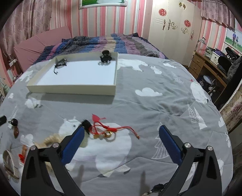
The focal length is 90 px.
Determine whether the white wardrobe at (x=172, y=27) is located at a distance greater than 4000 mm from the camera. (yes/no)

no

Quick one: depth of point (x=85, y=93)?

232 mm

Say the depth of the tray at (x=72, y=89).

218 mm

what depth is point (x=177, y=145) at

65 mm

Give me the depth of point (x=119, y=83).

277 mm

